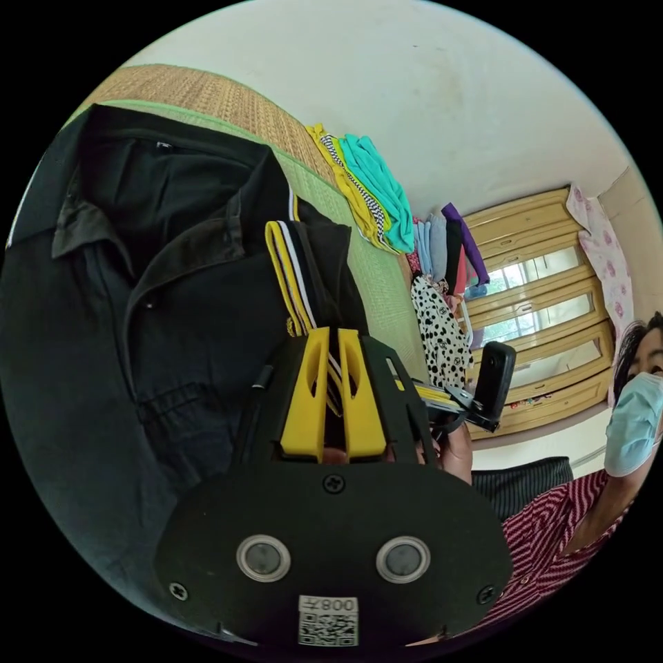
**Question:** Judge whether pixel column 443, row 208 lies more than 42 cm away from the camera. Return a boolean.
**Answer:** true

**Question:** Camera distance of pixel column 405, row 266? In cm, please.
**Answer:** 90.2

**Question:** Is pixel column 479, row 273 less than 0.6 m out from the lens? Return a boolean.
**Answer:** false

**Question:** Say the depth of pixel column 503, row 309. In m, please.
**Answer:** 1.286

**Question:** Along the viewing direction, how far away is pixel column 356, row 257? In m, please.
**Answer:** 0.423

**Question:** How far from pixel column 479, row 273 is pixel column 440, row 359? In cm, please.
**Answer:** 78.1

